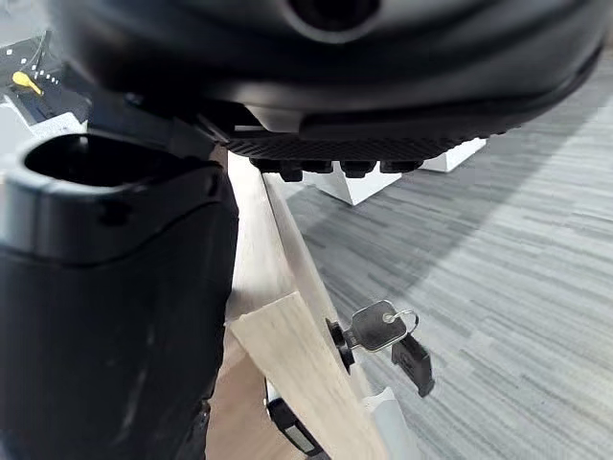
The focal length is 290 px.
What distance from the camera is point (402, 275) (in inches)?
43.03

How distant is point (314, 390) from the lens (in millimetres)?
88

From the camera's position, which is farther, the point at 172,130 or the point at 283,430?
the point at 283,430

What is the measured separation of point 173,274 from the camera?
0.201ft

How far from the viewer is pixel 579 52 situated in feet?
0.172

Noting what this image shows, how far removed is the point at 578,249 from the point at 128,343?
1.263 metres

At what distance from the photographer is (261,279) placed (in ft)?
0.248

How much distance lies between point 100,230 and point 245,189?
87 mm

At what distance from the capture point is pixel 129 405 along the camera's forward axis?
63 millimetres

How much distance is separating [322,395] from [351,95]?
0.085 metres

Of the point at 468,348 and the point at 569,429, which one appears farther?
the point at 468,348

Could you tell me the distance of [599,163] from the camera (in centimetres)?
119.8

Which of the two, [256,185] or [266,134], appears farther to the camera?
[256,185]

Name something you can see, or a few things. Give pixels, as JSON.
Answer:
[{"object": "key", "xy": [378, 331]}]

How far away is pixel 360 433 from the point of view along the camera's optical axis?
0.149m

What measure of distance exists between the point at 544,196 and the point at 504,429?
3.031 ft

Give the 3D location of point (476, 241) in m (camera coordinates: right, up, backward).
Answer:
(0.621, -0.023, -1.101)

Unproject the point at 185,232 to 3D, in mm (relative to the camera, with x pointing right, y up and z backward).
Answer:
(-26, 1, -59)
